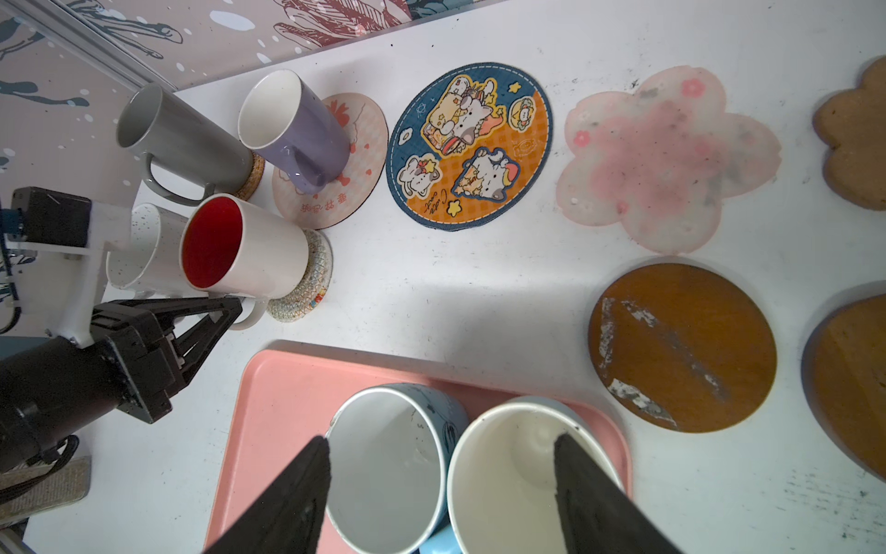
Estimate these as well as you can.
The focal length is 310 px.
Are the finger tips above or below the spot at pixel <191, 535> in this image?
In the image, the finger tips are above the spot at pixel <191, 535>.
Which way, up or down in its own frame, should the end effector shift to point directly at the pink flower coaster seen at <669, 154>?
Move the gripper up.
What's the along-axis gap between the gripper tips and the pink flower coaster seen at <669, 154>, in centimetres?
20.9 centimetres.
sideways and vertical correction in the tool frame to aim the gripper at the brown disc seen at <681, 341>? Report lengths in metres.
You'd move 0.167 metres right and 0.049 metres down.
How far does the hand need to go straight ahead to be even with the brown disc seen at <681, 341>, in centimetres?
11.4 centimetres from the fingertips.
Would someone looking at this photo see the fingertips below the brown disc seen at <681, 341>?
Yes.
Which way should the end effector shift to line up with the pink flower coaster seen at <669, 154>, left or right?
Right for the pink flower coaster seen at <669, 154>.
